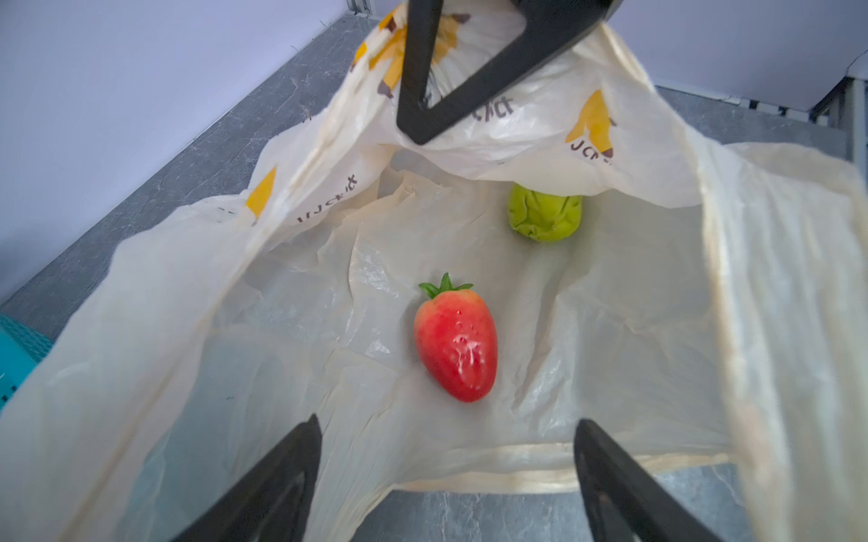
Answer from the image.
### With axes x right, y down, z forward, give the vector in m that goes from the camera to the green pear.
[0.088, -0.038, 0.254]

